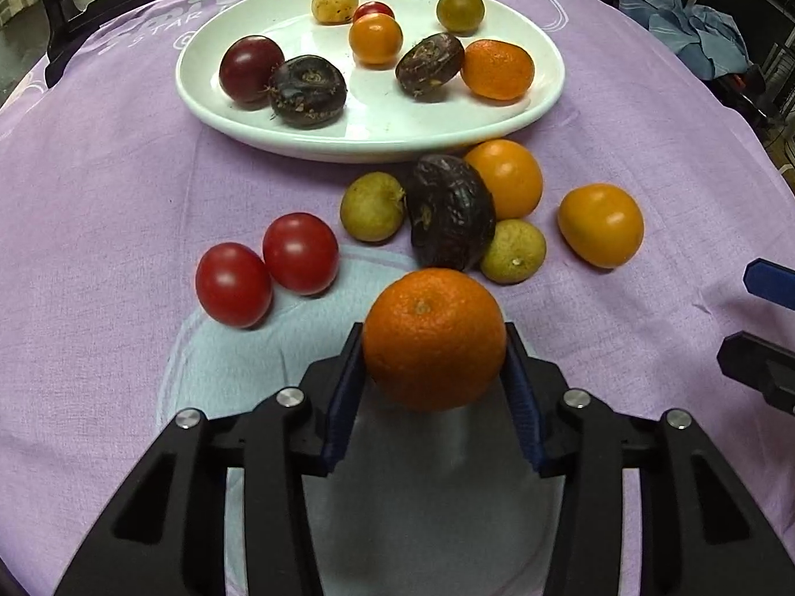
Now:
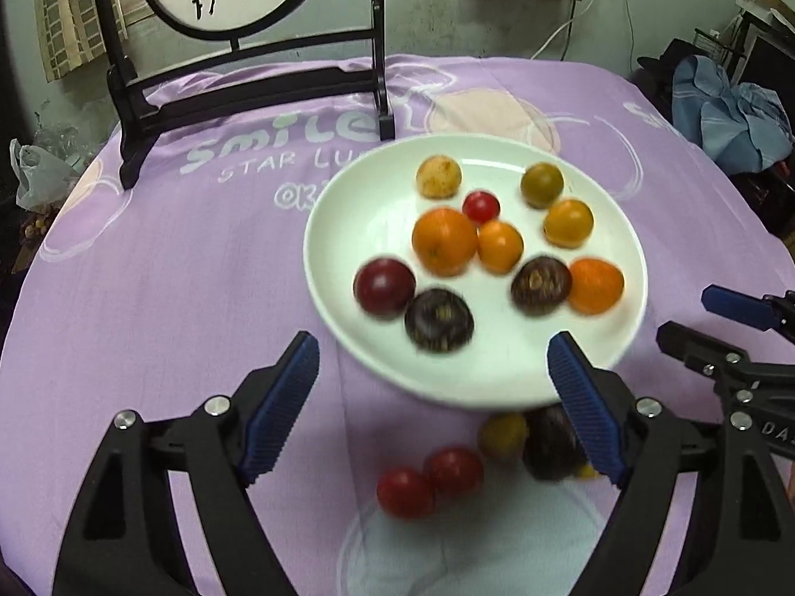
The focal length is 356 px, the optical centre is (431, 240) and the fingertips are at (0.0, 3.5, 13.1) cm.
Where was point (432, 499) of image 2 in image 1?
[269, 294]
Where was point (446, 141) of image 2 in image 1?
out of view
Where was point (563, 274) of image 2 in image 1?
[452, 43]
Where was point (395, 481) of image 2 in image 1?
[216, 259]
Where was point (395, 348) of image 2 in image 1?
[255, 123]
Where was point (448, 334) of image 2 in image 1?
[309, 94]
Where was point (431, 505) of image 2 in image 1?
[268, 302]
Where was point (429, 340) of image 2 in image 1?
[288, 99]
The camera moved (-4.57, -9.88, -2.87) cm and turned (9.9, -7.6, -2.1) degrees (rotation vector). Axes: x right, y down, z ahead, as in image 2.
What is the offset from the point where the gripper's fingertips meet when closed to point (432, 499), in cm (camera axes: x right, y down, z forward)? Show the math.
Match in image 1: (269, 294)
Lens distortion: too large to triangulate
Depth ≈ 14.5 cm
Right of the camera ≈ 0.0 cm
Down from the camera ≈ 13.1 cm
From the fingertips = (right, down, depth) - fingertips = (0.0, 13.1, 14.5) - (0.0, 3.5, 13.1) = (0.0, 9.6, 1.4) cm
Between the fingers? no
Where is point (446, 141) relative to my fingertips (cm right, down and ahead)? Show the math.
Match in image 1: out of view, so can't triangulate
Depth ≈ 32.9 cm
Right of the camera ≈ 1.5 cm
Down from the camera ≈ -9.4 cm
From the fingertips = (right, down, depth) - fingertips = (1.5, -9.4, 32.9) - (0.0, 3.5, 13.1) = (1.5, -12.9, 19.8) cm
Between the fingers? no
